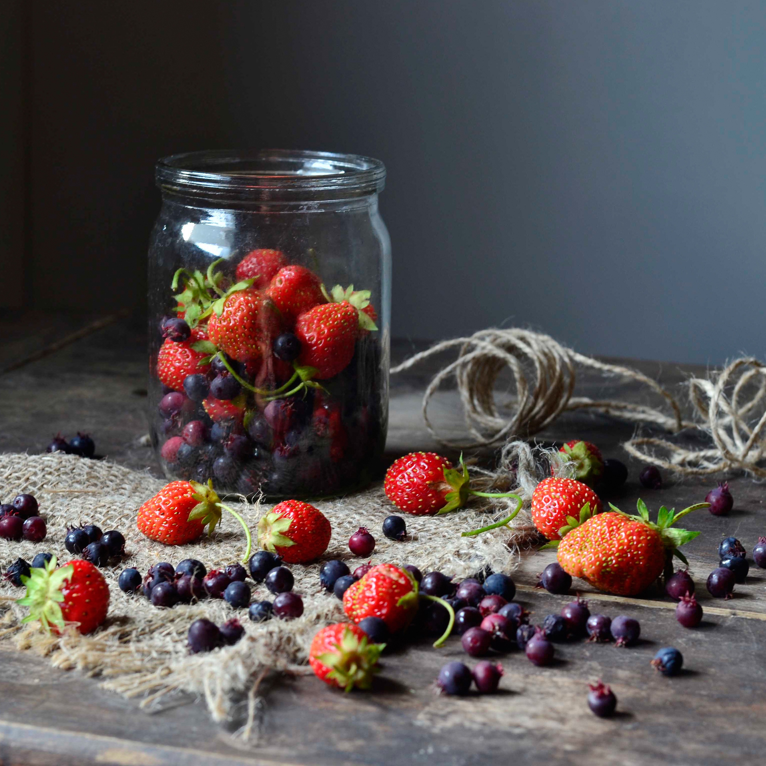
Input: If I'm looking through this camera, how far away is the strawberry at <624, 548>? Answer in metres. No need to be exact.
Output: 0.61
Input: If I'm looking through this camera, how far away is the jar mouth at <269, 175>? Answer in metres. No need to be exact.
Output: 0.68
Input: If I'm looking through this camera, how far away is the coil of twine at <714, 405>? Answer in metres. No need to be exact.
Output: 0.75
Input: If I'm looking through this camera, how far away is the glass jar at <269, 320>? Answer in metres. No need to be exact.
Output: 0.67
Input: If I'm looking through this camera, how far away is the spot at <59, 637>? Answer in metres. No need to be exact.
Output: 0.57
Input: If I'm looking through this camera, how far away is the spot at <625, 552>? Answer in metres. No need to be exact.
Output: 0.61
